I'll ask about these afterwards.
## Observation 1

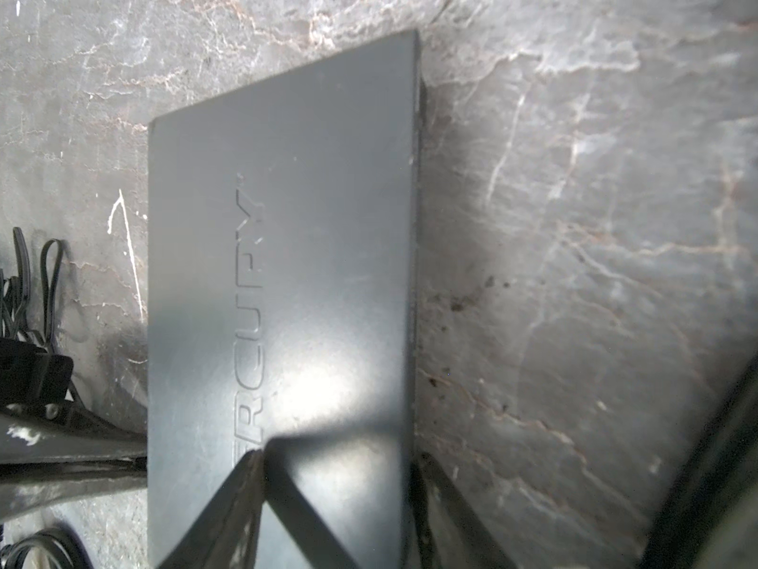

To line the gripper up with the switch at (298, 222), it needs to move 0.4 in to the left.
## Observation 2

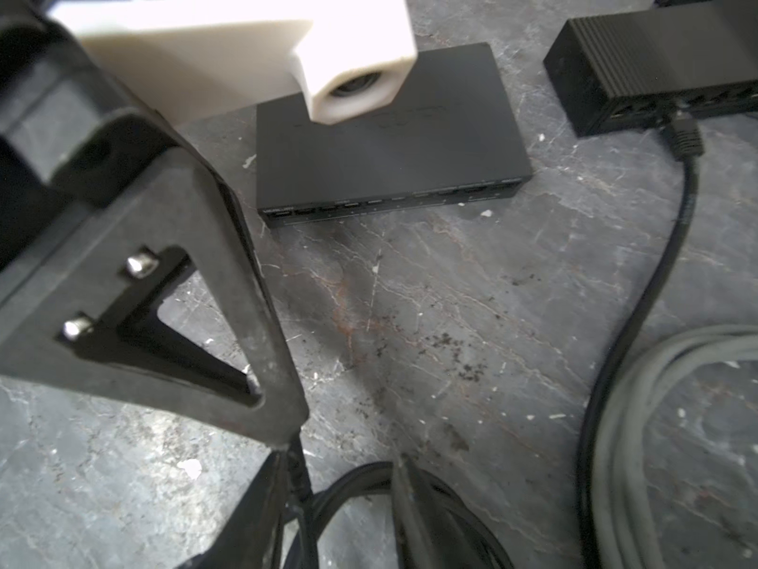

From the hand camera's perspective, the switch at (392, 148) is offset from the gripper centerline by 2.7 in up.
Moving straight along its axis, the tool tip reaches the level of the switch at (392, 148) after 5.7 in.
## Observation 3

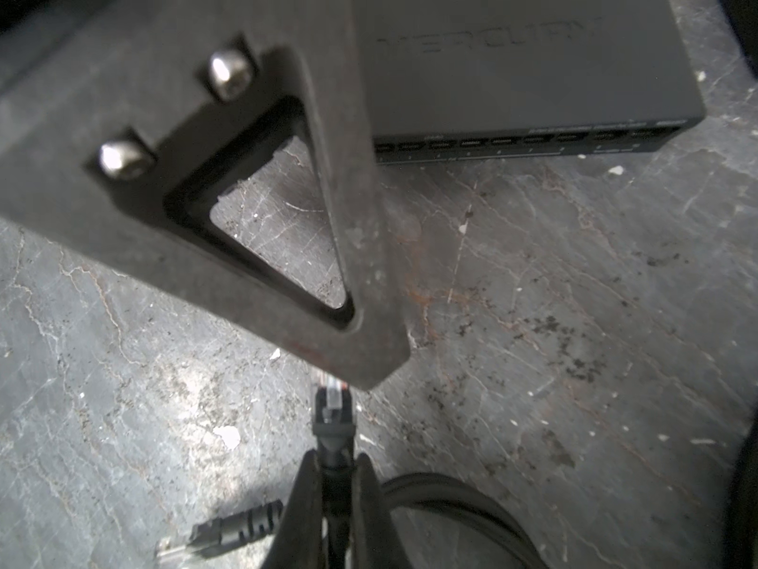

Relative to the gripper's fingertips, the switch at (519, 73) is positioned 3.4 in to the right, 4.0 in up and 4.3 in forward.
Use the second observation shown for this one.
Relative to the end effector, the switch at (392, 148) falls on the right.
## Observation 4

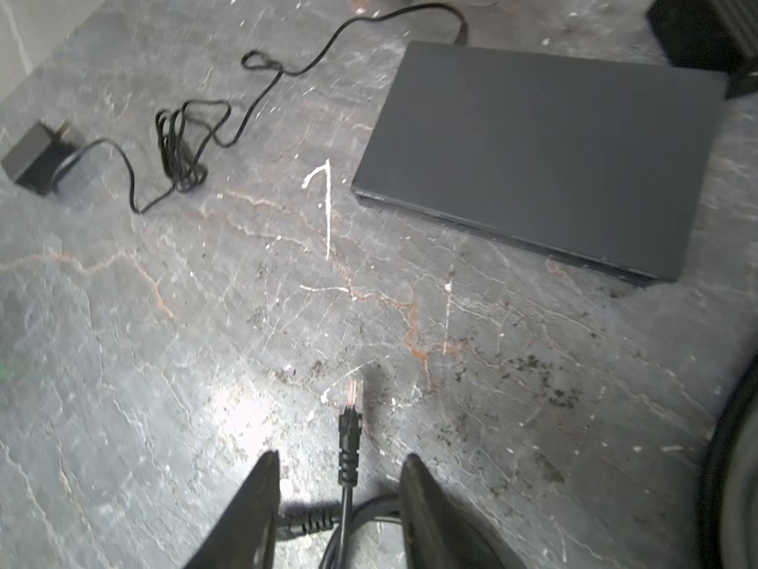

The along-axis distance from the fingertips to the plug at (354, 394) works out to 3.0 in.
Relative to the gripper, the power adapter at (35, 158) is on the left.
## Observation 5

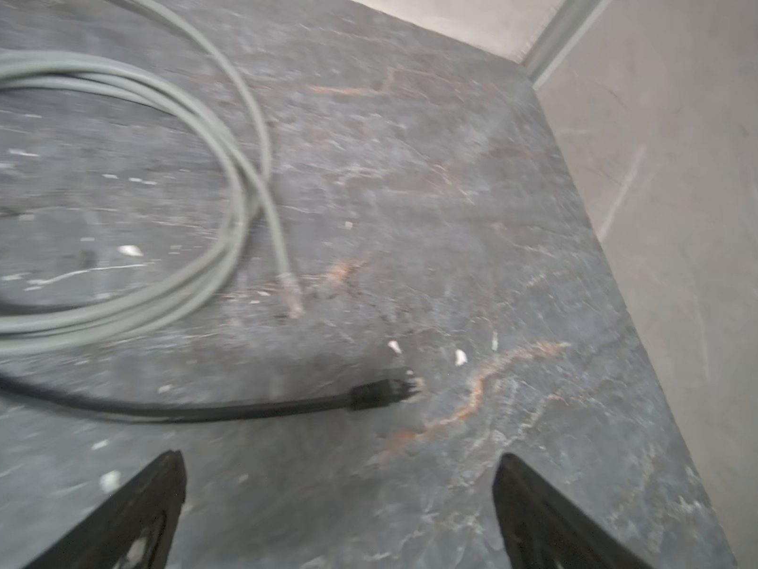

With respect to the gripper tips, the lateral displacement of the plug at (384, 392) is 1.0 in to the right.
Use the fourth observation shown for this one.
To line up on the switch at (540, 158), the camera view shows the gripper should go up.
